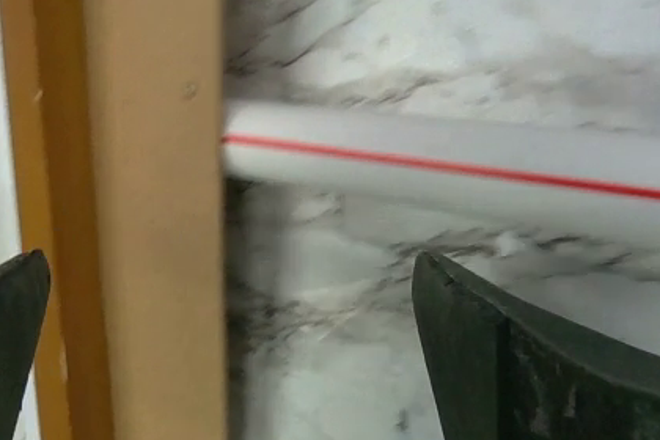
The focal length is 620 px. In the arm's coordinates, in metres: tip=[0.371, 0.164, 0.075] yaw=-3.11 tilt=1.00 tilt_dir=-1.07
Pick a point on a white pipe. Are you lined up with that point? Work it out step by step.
White pipe: pixel (641, 189)
Spot straight below the gripper: (345, 241)
Error right in the image ≈ 0.084 m
Error up in the image ≈ 0.017 m
Image right, in the arm's axes = (cos(yaw), sin(yaw)) = (cos(-3.11), sin(-3.11)) = (-1.000, -0.032)
Image up, in the arm's axes = (-sin(yaw), cos(yaw)) = (0.032, -1.000)
Move = error right × image right + error up × image up = 0.084 × (-1.000, -0.032) + 0.017 × (0.032, -1.000) = (-0.083, -0.020) m
Target = tip + move = (0.371, 0.164) + (-0.083, -0.020) = (0.288, 0.144) m
Length of the move = √((-0.083)² + (-0.020)²) = 0.085 m
Lined up (within 0.02 m)? 0.085 ≥ 0.02, so no
